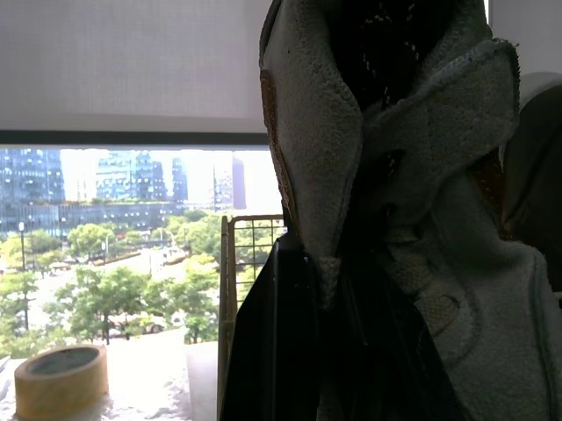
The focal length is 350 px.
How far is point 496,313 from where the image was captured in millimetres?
82

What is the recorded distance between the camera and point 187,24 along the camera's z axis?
2.328 feet

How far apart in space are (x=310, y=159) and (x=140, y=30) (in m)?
0.776

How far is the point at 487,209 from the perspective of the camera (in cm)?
8.2

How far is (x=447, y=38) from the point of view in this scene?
0.074m

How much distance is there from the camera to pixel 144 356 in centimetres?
54.7

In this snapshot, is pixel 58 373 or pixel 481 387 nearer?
pixel 481 387

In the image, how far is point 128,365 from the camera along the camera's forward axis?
1.694 feet

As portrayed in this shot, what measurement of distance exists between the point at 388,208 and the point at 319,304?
0.092 ft

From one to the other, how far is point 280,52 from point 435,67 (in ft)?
0.112

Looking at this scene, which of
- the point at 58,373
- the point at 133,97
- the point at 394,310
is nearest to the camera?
the point at 394,310

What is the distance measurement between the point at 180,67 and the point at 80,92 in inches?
8.07

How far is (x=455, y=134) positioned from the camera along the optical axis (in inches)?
2.93

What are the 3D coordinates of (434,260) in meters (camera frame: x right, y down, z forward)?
(0.040, 0.012, 0.089)

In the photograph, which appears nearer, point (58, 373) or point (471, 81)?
point (471, 81)

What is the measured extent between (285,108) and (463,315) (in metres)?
0.066

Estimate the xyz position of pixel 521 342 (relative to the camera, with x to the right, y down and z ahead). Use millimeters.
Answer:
(55, 30, 78)

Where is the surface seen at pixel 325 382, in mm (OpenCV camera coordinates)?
(9, 35, 71)

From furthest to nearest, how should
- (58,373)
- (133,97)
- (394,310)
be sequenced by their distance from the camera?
(133,97), (58,373), (394,310)

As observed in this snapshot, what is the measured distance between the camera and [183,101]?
0.726 meters

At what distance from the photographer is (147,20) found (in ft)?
2.283

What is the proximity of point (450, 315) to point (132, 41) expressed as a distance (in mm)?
791
